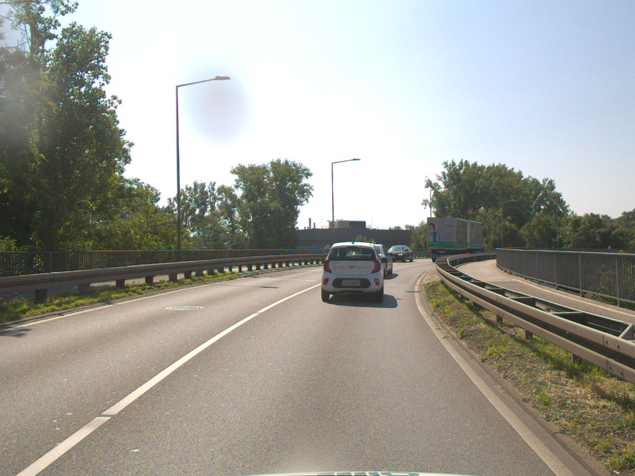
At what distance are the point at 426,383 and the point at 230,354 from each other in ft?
9.30

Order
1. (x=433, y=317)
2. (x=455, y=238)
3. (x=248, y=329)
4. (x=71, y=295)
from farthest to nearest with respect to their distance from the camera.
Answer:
(x=455, y=238)
(x=71, y=295)
(x=433, y=317)
(x=248, y=329)

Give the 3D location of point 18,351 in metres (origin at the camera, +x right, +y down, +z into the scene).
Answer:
(-3.89, 1.41, 8.45)

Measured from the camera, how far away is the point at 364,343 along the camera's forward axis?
938 centimetres

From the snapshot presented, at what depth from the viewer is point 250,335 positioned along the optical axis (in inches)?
397

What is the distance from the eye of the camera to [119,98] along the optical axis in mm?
22948

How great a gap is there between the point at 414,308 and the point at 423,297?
2863 mm

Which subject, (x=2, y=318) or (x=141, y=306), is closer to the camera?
(x=2, y=318)

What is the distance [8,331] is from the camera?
10.4m

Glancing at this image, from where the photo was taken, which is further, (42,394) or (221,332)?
(221,332)

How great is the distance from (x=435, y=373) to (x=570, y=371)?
1.51m

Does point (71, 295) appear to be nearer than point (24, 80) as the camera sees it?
Yes

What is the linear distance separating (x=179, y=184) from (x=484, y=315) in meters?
21.8

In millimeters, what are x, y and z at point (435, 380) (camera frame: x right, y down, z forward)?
(1293, 1488, 6969)

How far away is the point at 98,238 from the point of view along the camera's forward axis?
2988 centimetres

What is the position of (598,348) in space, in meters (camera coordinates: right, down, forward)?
(2.41, 0.90, 5.45)

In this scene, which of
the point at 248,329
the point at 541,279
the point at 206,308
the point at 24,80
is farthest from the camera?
the point at 541,279

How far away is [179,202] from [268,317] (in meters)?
18.9

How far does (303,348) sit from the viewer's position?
9.01 m

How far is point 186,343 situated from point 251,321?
8.63ft

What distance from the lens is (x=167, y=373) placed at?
7.20 meters

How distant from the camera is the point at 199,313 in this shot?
12.9 meters

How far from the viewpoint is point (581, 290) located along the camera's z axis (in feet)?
50.8
